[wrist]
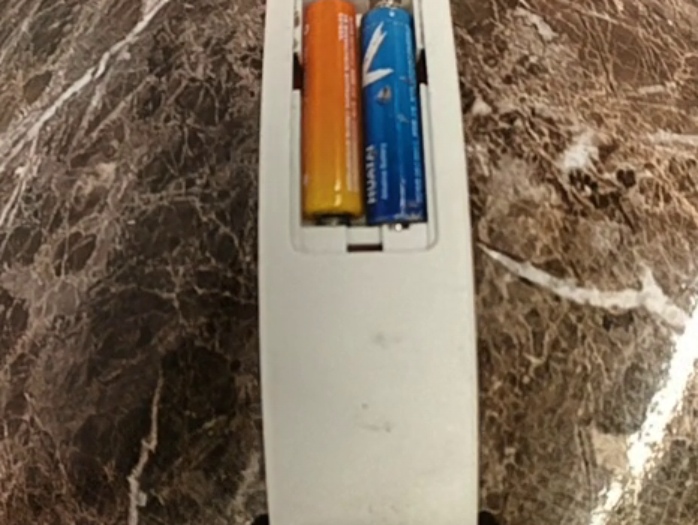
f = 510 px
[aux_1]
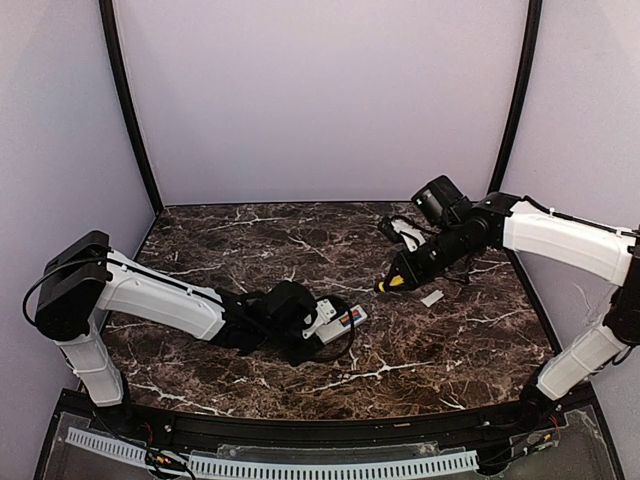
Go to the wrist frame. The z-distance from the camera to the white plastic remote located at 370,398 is 78 millimeters.
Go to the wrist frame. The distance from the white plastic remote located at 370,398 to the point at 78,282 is 119 millimeters.
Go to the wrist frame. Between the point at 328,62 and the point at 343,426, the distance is 62 millimeters.
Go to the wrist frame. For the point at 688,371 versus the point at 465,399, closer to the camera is the point at 465,399.
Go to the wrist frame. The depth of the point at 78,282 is 152 millimeters.
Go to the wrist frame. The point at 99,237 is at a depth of 154 millimeters.
